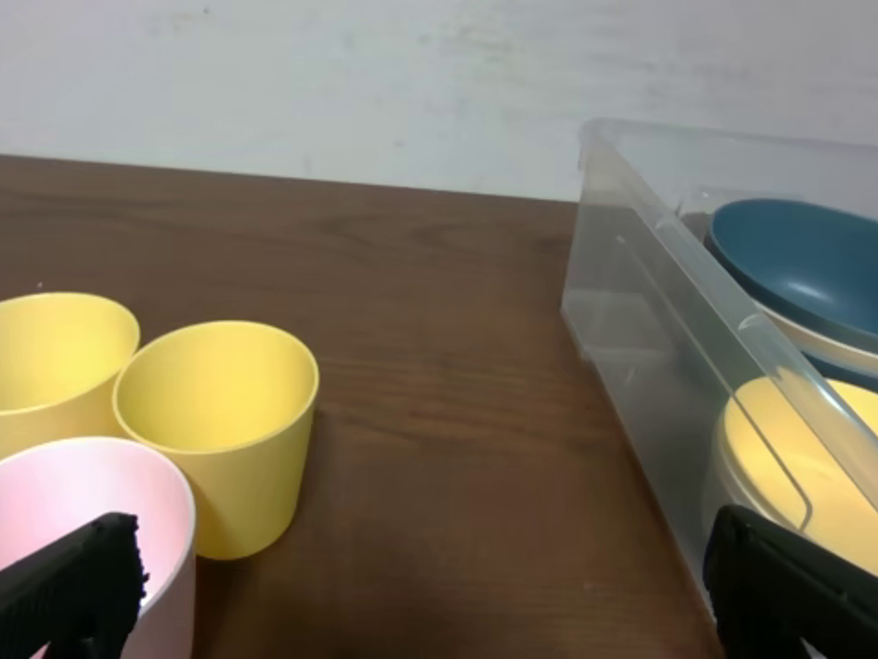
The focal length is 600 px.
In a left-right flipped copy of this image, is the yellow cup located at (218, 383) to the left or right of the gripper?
Right
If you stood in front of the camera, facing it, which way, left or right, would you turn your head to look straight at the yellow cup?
Right
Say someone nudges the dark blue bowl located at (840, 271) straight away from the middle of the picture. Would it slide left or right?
Right
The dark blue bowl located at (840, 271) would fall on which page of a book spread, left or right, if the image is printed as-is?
Right
